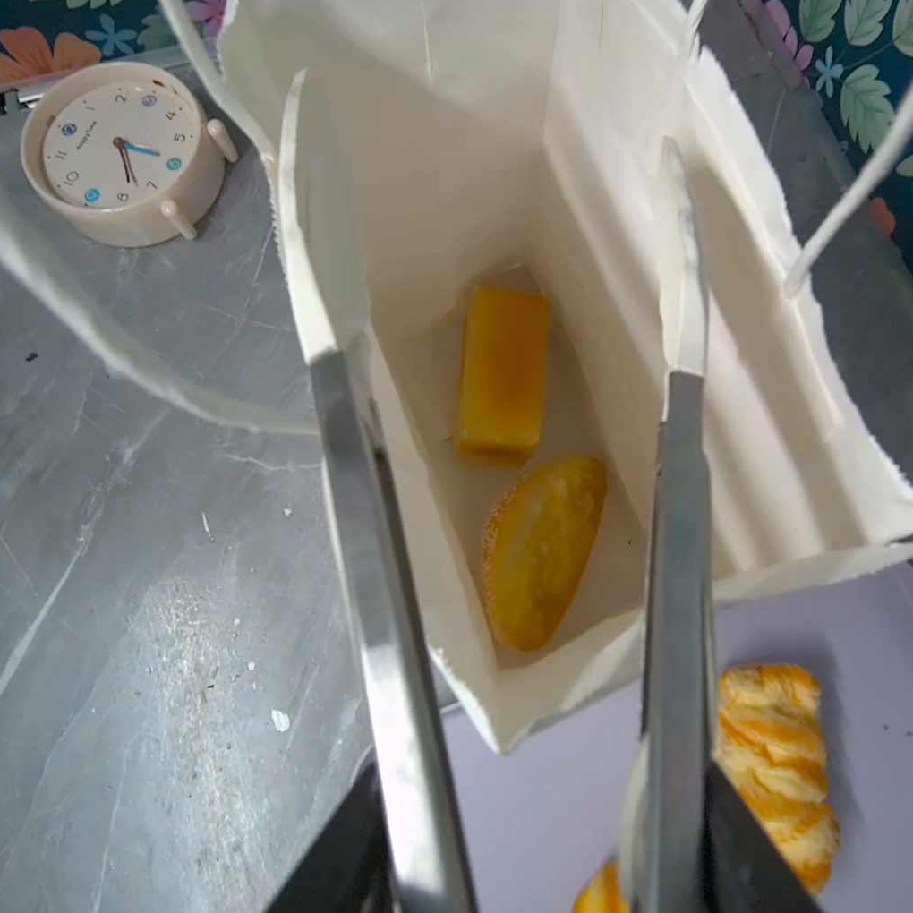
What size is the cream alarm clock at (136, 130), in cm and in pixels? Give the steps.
Physical size ≈ 12.9 cm
Edges: (80, 231), (168, 74)
Size in the image = √((168 - 80)² + (231 - 74)²) = 180 px
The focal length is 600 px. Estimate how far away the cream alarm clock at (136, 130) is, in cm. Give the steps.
Depth = focal length · physical size / size in the image = 600 · 12.9 / 180 = 43.0 cm
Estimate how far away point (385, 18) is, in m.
0.215
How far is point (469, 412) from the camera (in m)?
0.343
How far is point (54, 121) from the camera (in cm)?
43.9
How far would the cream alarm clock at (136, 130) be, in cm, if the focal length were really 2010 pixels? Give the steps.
Depth = focal length · physical size / size in the image = 2010 · 12.9 / 180 = 144.1 cm
